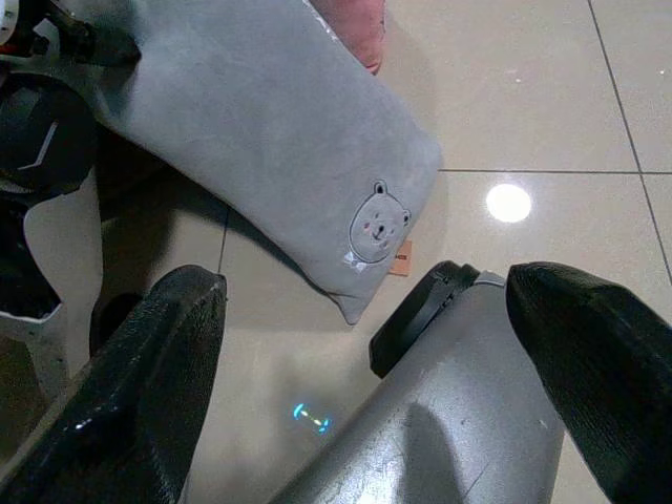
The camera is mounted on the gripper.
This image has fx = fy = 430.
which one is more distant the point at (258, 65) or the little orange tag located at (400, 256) little orange tag located at (400, 256)
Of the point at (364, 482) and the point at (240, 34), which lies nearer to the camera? point at (364, 482)
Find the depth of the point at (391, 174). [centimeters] 48.1
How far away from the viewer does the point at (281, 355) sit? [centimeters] 53.5
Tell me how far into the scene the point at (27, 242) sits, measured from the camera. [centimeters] 33.4
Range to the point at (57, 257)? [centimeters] 37.2
